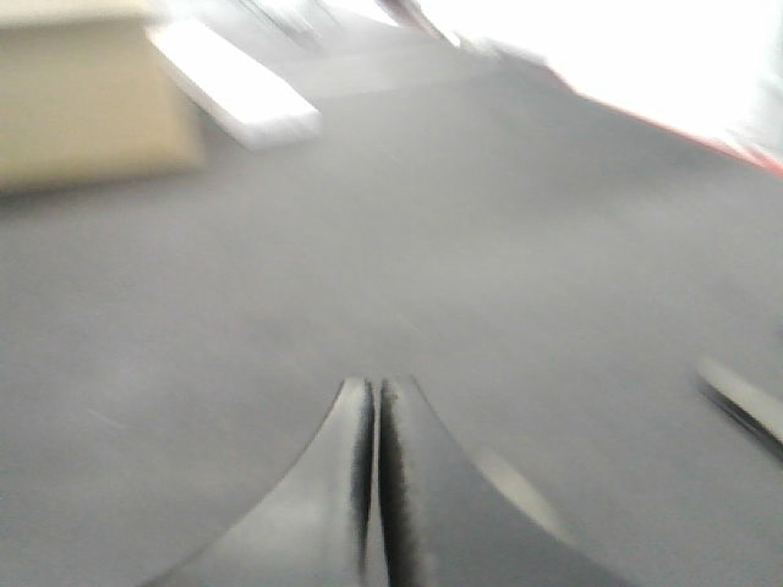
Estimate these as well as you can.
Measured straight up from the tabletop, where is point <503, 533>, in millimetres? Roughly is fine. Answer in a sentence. It's 296 mm up.
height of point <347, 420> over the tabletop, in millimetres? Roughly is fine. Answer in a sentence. It's 283 mm up.
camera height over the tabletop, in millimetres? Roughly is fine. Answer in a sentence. It's 359 mm up.
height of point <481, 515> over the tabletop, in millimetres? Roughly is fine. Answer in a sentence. It's 294 mm up.
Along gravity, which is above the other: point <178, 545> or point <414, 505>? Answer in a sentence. Point <414, 505> is higher.
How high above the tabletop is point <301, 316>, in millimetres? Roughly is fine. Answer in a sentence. Its height is 0 mm.
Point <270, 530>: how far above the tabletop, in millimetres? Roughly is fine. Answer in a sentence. Its height is 295 mm.
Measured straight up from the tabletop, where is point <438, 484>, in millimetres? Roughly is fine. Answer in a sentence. It's 292 mm up.
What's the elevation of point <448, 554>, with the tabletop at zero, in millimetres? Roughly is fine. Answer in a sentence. It's 298 mm up.
